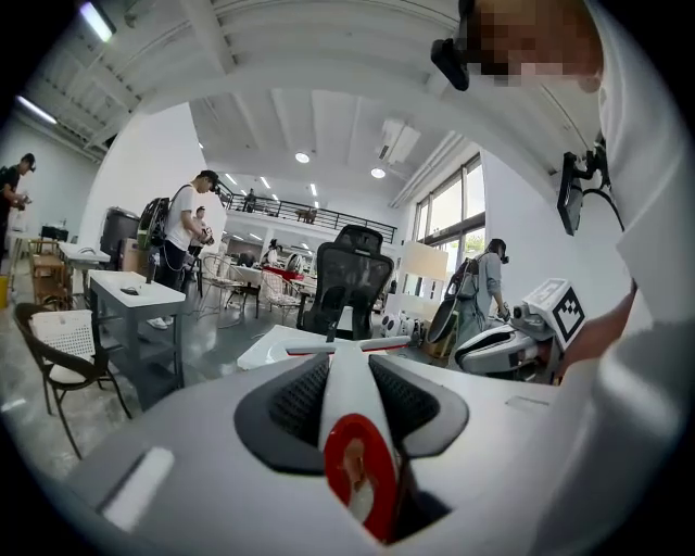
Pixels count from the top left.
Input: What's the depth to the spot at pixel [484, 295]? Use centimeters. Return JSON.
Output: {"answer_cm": 110.6}
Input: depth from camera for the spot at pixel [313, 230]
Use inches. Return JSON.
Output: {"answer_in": 254.6}
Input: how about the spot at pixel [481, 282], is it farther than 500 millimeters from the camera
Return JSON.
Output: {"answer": true}
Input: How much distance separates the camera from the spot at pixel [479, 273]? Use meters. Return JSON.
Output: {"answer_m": 1.164}
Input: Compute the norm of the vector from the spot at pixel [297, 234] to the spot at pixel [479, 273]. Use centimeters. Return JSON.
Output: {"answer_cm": 632.6}
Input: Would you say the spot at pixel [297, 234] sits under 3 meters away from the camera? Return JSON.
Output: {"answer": false}
